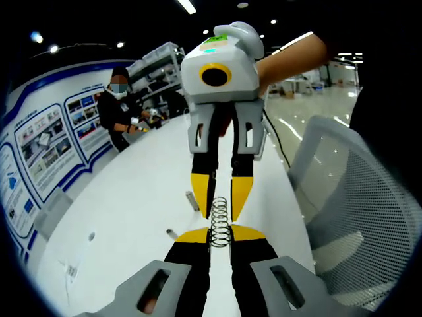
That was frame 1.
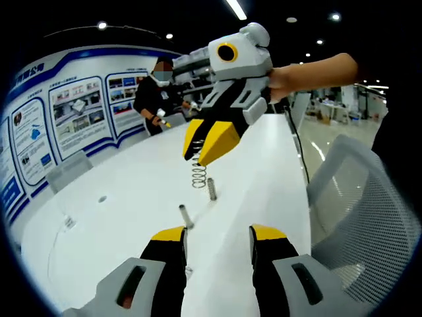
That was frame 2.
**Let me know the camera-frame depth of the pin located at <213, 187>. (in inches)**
Approximately 12.4 inches

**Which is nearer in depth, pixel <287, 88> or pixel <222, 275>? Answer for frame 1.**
Pixel <222, 275>

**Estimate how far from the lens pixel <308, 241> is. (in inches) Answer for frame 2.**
Approximately 6.9 inches

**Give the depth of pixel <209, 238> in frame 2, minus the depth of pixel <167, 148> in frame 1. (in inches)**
-19.7 inches

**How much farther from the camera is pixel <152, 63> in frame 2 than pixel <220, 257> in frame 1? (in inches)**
76.9 inches

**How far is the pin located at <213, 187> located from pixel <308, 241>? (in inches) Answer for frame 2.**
Approximately 9.2 inches

